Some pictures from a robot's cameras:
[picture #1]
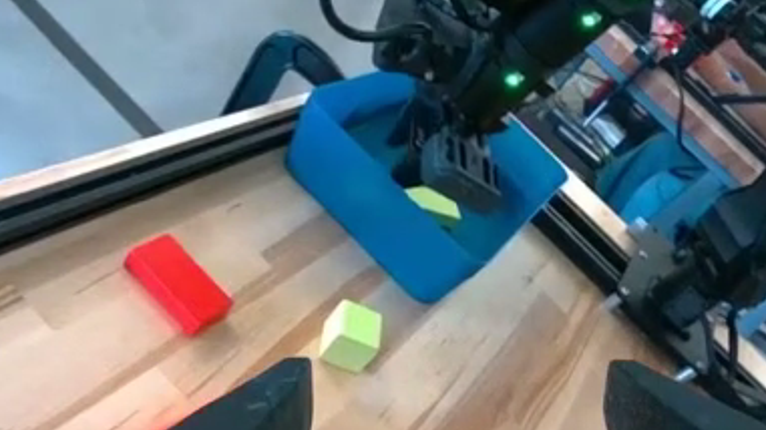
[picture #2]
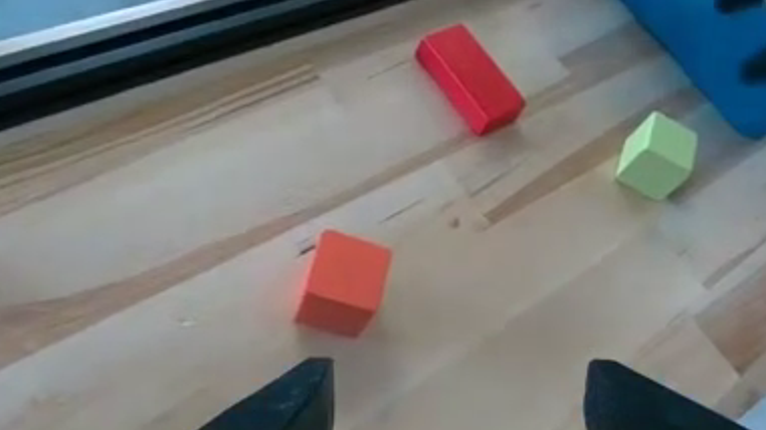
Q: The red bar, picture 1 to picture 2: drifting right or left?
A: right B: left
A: A
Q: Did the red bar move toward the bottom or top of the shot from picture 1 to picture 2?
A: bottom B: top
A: B
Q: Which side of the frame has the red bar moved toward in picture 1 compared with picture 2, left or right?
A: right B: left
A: B
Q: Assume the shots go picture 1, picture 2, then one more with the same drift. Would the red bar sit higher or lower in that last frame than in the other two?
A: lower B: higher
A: B
